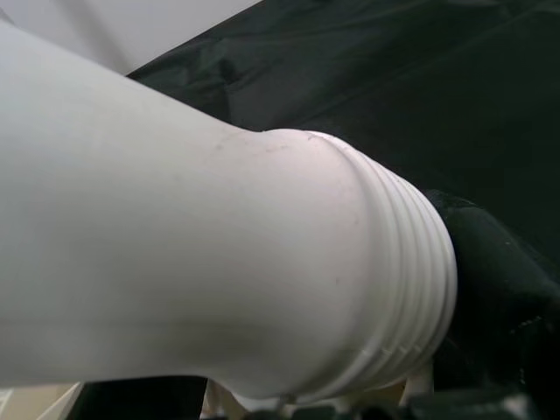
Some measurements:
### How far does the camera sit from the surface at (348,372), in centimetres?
6.1 centimetres

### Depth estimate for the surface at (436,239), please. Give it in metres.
0.061 metres

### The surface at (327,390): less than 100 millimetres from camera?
Yes

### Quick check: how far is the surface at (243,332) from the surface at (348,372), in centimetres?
1.9 centimetres

